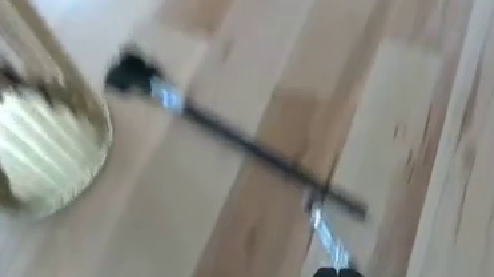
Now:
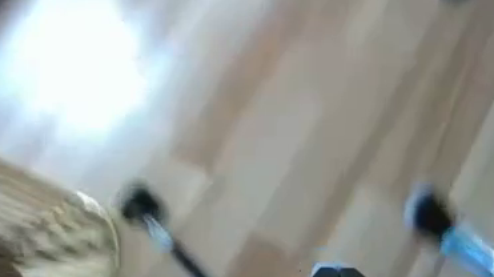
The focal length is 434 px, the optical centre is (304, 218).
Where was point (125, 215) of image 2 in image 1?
[115, 84]
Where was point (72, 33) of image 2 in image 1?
out of view
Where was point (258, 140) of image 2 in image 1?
[263, 6]
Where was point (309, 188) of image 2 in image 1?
[329, 43]
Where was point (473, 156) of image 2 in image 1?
[476, 8]
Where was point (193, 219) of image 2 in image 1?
[204, 81]
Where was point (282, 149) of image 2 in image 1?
[292, 12]
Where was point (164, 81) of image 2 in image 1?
out of view
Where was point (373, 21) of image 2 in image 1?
out of view
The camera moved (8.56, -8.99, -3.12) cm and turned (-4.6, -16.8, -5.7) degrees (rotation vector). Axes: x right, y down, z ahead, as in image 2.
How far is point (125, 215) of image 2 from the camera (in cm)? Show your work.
Same point in image 1: (115, 84)
Lens distortion: small
With the camera's turn undone = (115, 84) rotated by (4.6, 16.8, 5.7) degrees = (264, 45)
Disparity in y = 45 - 215 = -170 px
Pixels from centre = 45 - 218 = -173 px
Depth = (focal length * move down - pixels from centre * move ahead) / disparity = (434 * (-8.99) - (-173) * (-3.12)) / (-170) = (-3901.66 - 539.76) / (-170) = -4441.42 / (-170) = 26.1 cm
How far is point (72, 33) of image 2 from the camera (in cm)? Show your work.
Same point in image 1: out of view, so can't triangulate
Depth ~ 32.5 cm
